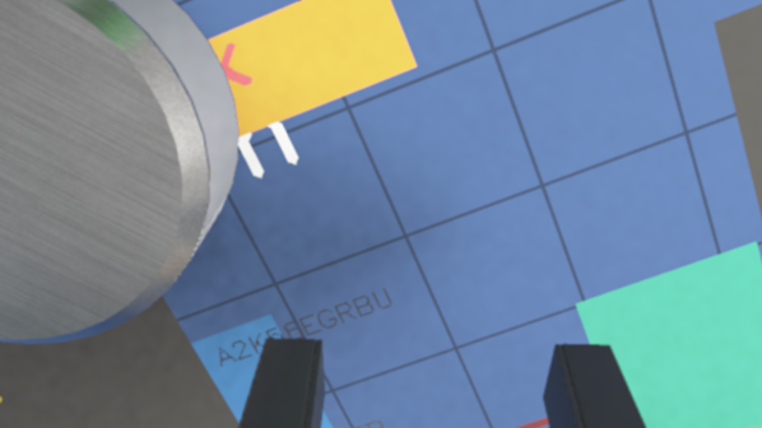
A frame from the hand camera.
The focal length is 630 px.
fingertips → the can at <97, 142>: 7.7 cm
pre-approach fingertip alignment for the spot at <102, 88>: left: 6.2 cm, up: 4.2 cm
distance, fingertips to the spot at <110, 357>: 11.1 cm
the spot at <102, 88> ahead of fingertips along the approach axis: 3.0 cm
